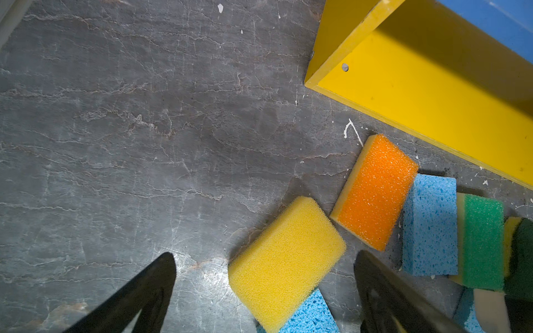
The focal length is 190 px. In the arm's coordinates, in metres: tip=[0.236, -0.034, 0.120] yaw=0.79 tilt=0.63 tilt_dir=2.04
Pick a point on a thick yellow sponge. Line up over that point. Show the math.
Thick yellow sponge: at (276, 273)
Where the gripper would land: (241, 222)
Error right in the image ≈ 0.033 m
Error up in the image ≈ -0.043 m
Image right, in the arm's axes = (cos(yaw), sin(yaw)) = (cos(0.79), sin(0.79)) = (0.704, 0.710)
Image up, in the arm's axes = (-sin(yaw), cos(yaw)) = (-0.710, 0.704)
Move = error right · image right + error up · image up = 0.033 · (0.704, 0.710) + (-0.043) · (-0.710, 0.704) = (0.054, -0.007) m
Goal = tip + move = (0.236, -0.034) + (0.054, -0.007) = (0.290, -0.041) m
Length of the move = √(0.054² + (-0.007)²) = 0.054 m
Lined up before moving (within 0.02 m)? 0.054 ≥ 0.02, so no
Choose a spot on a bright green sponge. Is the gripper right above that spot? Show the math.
Bright green sponge: at (480, 212)
Where the gripper would land: (241, 222)
Error right in the image ≈ 0.326 m
Error up in the image ≈ -0.001 m
Image right, in the arm's axes = (cos(yaw), sin(yaw)) = (cos(0.79), sin(0.79)) = (0.704, 0.710)
Image up, in the arm's axes = (-sin(yaw), cos(yaw)) = (-0.710, 0.704)
Move = error right · image right + error up · image up = 0.326 · (0.704, 0.710) + (-0.001) · (-0.710, 0.704) = (0.230, 0.231) m
Goal = tip + move = (0.236, -0.034) + (0.230, 0.231) = (0.466, 0.197) m
Length of the move = √(0.230² + 0.231²) = 0.326 m
Lined up (within 0.02 m)? 0.326 ≥ 0.02, so no
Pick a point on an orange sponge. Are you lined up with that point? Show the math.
Orange sponge: at (369, 205)
Where the gripper would land: (241, 222)
Error right in the image ≈ 0.148 m
Error up in the image ≈ 0.014 m
Image right, in the arm's axes = (cos(yaw), sin(yaw)) = (cos(0.79), sin(0.79)) = (0.704, 0.710)
Image up, in the arm's axes = (-sin(yaw), cos(yaw)) = (-0.710, 0.704)
Move = error right · image right + error up · image up = 0.148 · (0.704, 0.710) + 0.014 · (-0.710, 0.704) = (0.094, 0.115) m
Goal = tip + move = (0.236, -0.034) + (0.094, 0.115) = (0.330, 0.081) m
Length of the move = √(0.094² + 0.115²) = 0.149 m
Lined up (within 0.02 m)? 0.149 ≥ 0.02, so no
